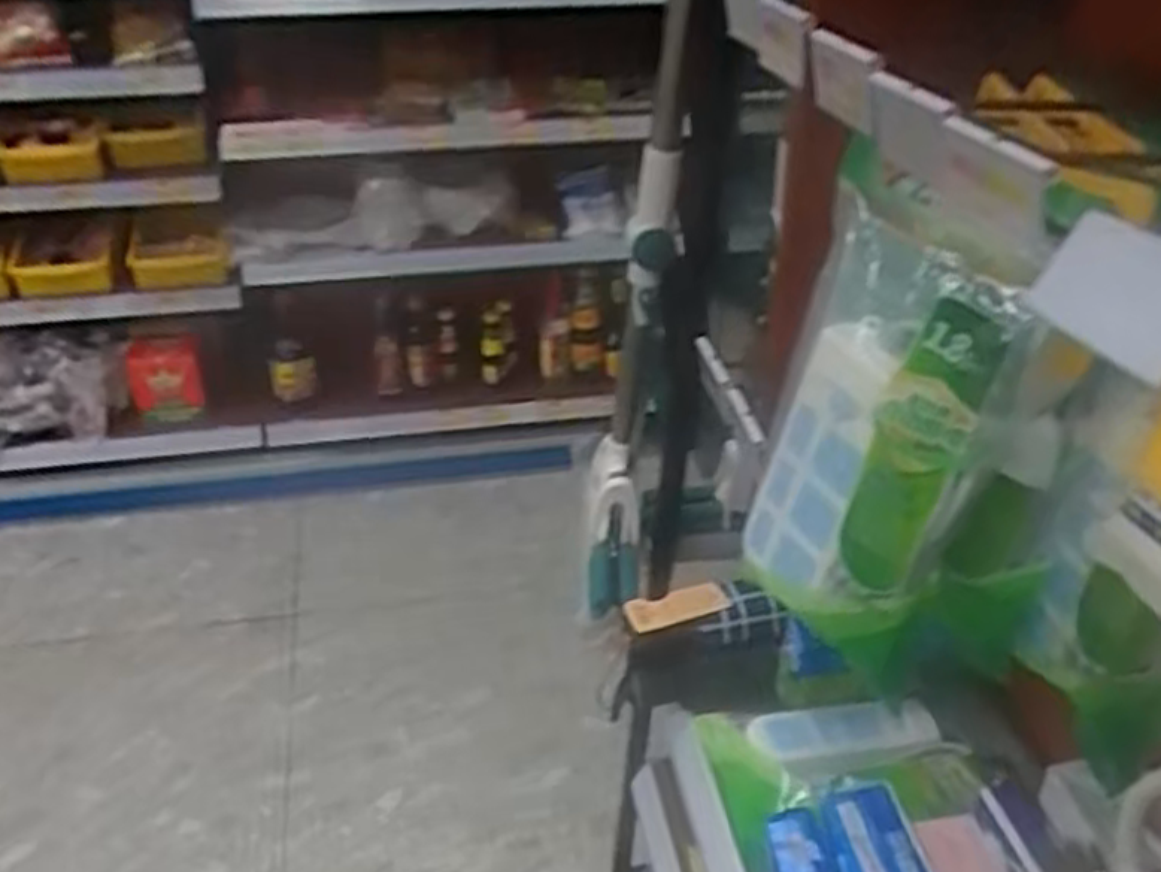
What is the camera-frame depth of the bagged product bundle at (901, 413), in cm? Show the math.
Edge pixels: (941, 246), (826, 632)
True span across the line of sight ≈ 23.4 cm
Span in pixels = √((941 - 826)² + (632 - 246)²) = 403 px
Focal length ≈ 1070 px
Distance from the camera = focal length × true span / span in pixels = 1070 × 23.4 / 403 = 62.1 cm
